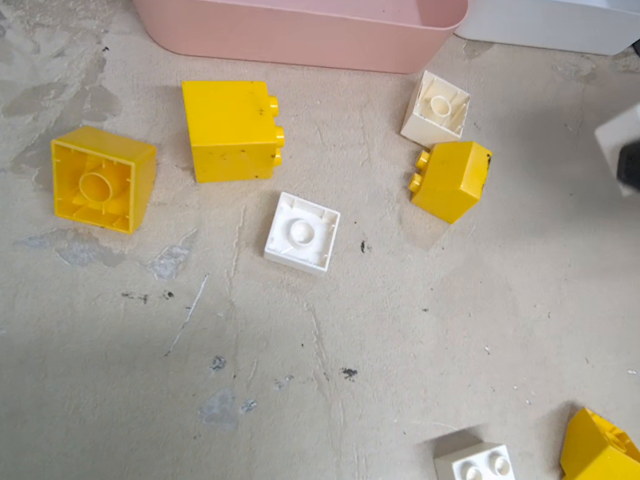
Q: In the camera's image, would moving the white lego seen at (477,477) straight to the right head it toward the yellow brick seen at (236,136)?
A: no
Q: If a horizontal line sweeps up the photo from its bottom edge, which would it touch first, the white lego seen at (477,477) or the yellow brick seen at (236,136)?
A: the white lego
Q: On a slide of this picture viewed from its printed side, which way from the yellow brick seen at (236,136) is the white lego seen at (477,477), left or right?
A: right
